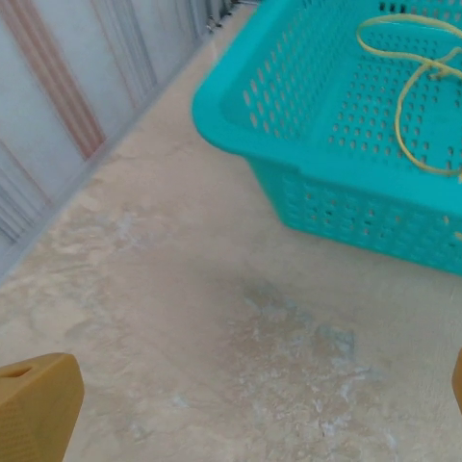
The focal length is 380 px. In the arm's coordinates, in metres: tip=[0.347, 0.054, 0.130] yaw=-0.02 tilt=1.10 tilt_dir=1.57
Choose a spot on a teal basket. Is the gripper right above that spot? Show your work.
Teal basket: at (297, 101)
Going straight down, the gripper lands at: (270, 436)
Gap right in the image ≈ 0.022 m
Gap up in the image ≈ 0.203 m
Image right, in the arm's axes = (cos(yaw), sin(yaw)) = (cos(-0.02), sin(-0.02)) = (1.000, -0.020)
Image up, in the arm's axes = (-sin(yaw), cos(yaw)) = (0.020, 1.000)
Move = gap right × image right + gap up × image up = 0.022 × (1.000, -0.020) + 0.203 × (0.020, 1.000) = (0.026, 0.203) m
Target = tip + move = (0.347, 0.054) + (0.026, 0.203) = (0.373, 0.257) m
Length of the move = √(0.026² + 0.203²) = 0.205 m
Lined up (within 0.02 m)? 0.205 ≥ 0.02, so no
